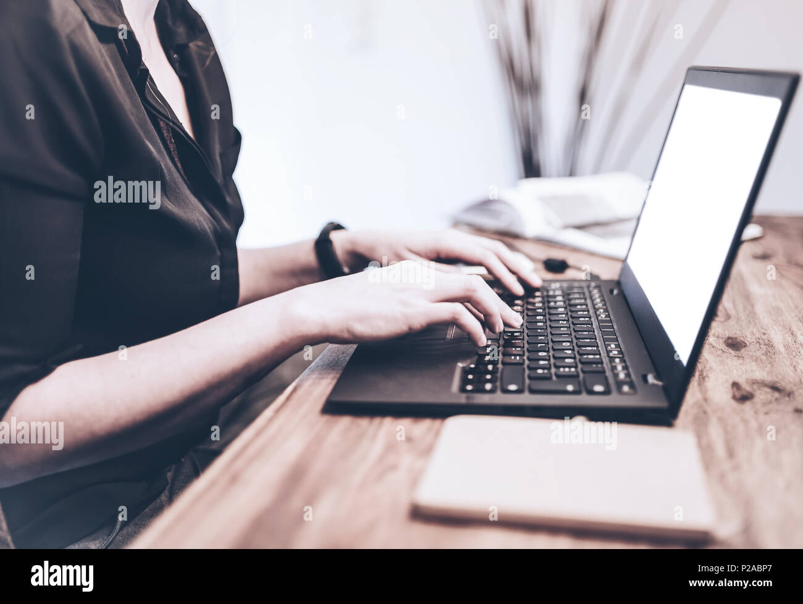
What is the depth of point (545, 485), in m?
0.329
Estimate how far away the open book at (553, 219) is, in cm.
100.4
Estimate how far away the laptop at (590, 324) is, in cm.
44.1
